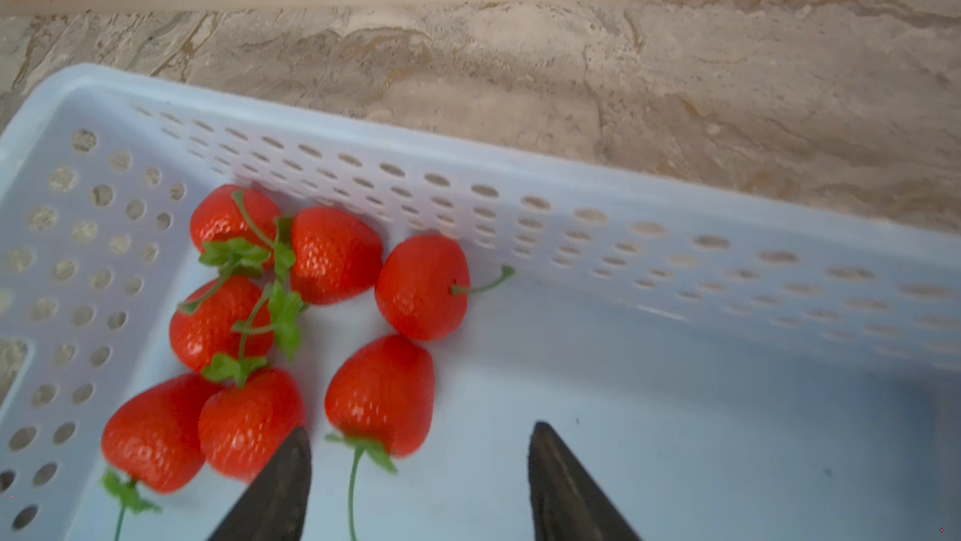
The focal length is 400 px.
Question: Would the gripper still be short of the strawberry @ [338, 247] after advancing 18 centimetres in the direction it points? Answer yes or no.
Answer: No.

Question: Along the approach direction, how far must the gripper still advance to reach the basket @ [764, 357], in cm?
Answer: 5

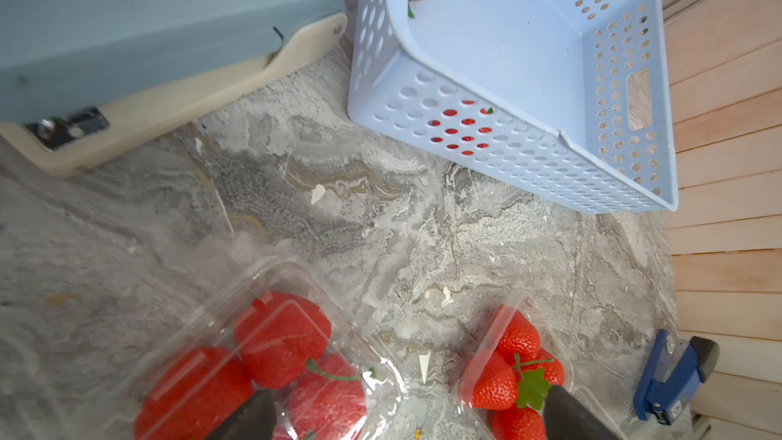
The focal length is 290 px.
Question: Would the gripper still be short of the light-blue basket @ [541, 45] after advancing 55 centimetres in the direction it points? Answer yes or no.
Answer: No.

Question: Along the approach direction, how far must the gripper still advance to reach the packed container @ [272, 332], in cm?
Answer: 3

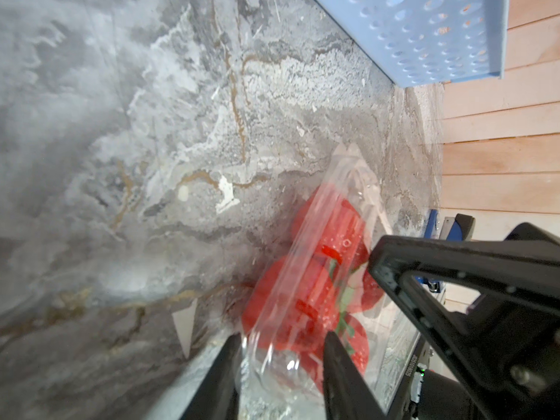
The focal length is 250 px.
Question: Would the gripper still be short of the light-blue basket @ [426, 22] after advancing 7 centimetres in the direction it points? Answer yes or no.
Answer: Yes.

